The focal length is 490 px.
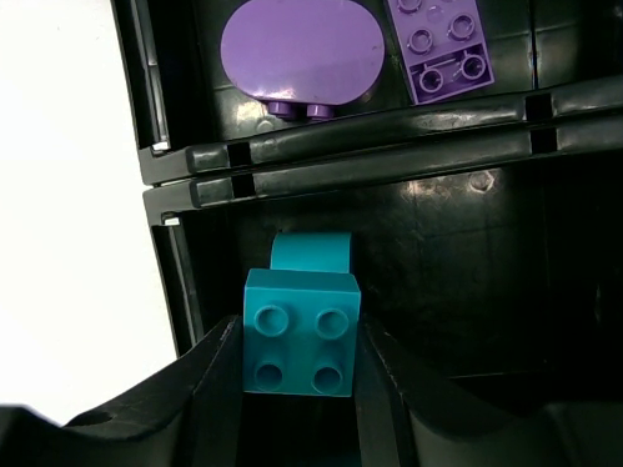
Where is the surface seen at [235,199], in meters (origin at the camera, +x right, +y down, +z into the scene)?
(-0.024, -0.011, 0.153)

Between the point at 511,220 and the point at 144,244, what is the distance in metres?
0.173

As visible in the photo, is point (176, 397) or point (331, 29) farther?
point (331, 29)

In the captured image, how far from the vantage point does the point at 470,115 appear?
144mm

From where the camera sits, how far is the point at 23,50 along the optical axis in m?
0.233

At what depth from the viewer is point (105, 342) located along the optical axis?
0.249 meters

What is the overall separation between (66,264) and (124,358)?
0.057 meters

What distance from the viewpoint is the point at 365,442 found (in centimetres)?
11.2

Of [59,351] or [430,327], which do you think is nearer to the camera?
[430,327]

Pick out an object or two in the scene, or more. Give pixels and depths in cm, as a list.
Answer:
- purple rectangular brick (440, 23): 19.3 cm
- purple oval brick (302, 50): 18.9 cm
- black tray (402, 166): 14.8 cm
- cyan brick (300, 332): 13.5 cm

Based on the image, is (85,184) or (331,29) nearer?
(331,29)

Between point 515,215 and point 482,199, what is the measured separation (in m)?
0.016

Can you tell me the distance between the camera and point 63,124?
0.776ft

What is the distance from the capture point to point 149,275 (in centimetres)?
24.3

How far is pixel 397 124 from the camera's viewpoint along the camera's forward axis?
146 mm

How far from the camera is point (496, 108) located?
14.3cm

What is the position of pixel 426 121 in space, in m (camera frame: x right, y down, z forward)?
(0.033, -0.032, 0.145)

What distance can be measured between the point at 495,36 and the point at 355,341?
0.148 m
